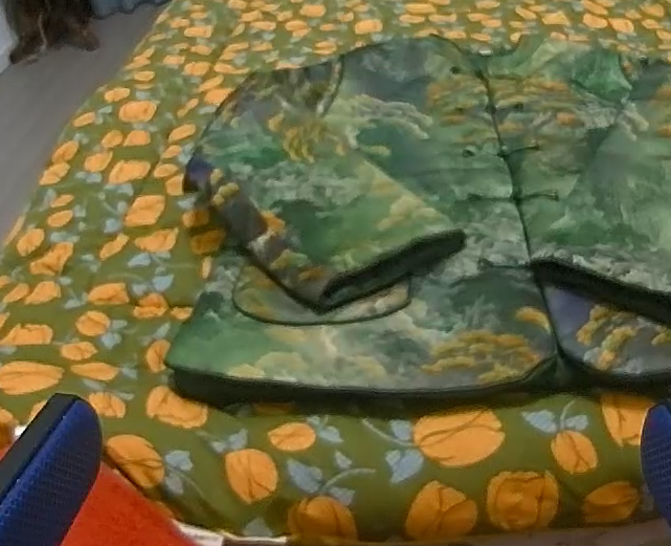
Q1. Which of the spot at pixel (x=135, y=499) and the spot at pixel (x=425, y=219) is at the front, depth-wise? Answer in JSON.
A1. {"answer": "spot at pixel (x=135, y=499)"}

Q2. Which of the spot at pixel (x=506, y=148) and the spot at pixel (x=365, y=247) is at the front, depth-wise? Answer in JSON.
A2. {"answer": "spot at pixel (x=365, y=247)"}

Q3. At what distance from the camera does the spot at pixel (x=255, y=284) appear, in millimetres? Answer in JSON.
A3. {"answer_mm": 506}

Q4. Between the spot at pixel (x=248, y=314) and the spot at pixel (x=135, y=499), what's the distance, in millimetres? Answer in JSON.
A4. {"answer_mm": 166}

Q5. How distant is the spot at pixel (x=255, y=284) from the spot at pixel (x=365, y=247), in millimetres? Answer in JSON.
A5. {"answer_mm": 91}

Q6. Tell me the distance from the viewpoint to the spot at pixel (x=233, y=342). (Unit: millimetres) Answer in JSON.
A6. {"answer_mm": 453}

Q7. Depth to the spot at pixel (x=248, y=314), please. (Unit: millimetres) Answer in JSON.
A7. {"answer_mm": 476}

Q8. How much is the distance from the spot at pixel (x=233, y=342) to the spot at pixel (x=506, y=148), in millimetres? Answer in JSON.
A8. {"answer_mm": 361}

